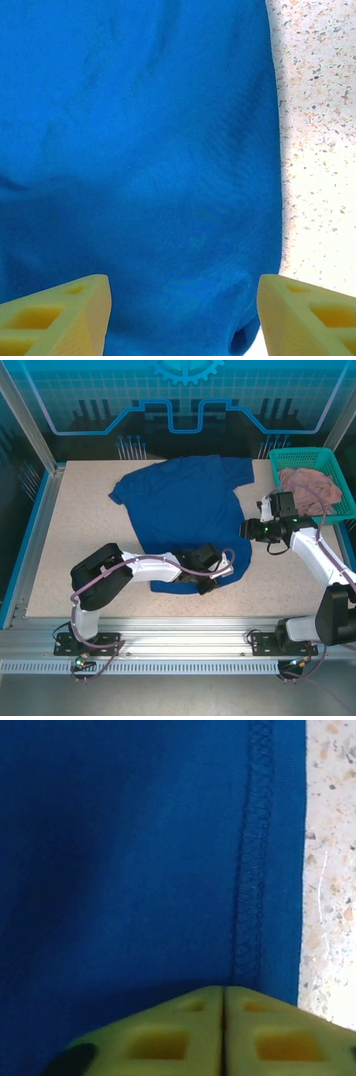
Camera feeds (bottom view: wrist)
For the fingers to point straight at the stitched hem at (254,829), how much horizontal and vertical travel is needed? Answer in a sentence. Answer: Jog 0.7 cm right and 3.8 cm up.
Please check if the fingers are aligned to the t-shirt at (74,809) within 4 cm. True or false? Answer: False
How far should I advance the hand so its fingertips are level with the stitched hem at (254,829)? Tell me briefly. Answer: 2.1 cm from the fingertips.
